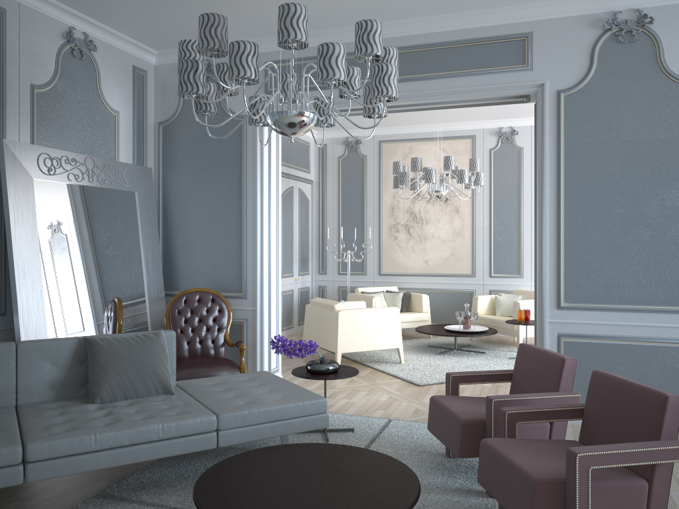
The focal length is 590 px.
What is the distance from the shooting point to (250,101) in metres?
2.82

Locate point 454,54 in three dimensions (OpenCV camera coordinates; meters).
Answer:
(0.80, -1.32, 4.09)

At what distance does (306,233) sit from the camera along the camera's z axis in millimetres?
8080

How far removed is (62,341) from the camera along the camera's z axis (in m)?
3.04

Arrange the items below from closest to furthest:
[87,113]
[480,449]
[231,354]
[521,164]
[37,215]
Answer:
[480,449] → [37,215] → [87,113] → [231,354] → [521,164]

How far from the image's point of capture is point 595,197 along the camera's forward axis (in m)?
3.80

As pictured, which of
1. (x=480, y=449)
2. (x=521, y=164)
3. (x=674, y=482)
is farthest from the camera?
(x=521, y=164)

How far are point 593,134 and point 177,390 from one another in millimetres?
2998

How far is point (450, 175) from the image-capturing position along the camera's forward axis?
304 inches

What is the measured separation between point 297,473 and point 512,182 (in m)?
5.86

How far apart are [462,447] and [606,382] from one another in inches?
27.8

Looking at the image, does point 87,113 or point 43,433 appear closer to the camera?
point 43,433

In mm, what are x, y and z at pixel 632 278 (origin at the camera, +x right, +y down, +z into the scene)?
(1855, 214, 3726)

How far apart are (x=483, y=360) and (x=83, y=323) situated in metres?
3.75

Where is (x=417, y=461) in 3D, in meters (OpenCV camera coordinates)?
(0.41, 1.16, 3.13)

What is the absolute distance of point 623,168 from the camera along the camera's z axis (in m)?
3.74

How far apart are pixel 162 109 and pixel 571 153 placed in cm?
319

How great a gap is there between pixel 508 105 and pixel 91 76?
4455 mm

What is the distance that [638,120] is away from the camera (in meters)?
3.72

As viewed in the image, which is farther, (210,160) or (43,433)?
(210,160)

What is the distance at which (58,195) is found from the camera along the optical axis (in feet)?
12.6

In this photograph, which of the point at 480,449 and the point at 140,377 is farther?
the point at 140,377

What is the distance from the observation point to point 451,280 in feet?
25.3
